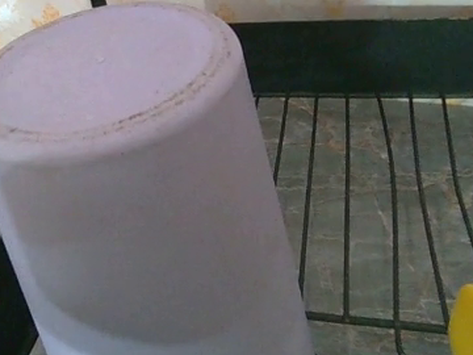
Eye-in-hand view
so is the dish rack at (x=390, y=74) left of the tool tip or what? No.
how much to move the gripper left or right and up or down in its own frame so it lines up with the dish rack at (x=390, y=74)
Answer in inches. 4.5 in right / 1.4 in down.
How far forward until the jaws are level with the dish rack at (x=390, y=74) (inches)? 8.2 in.
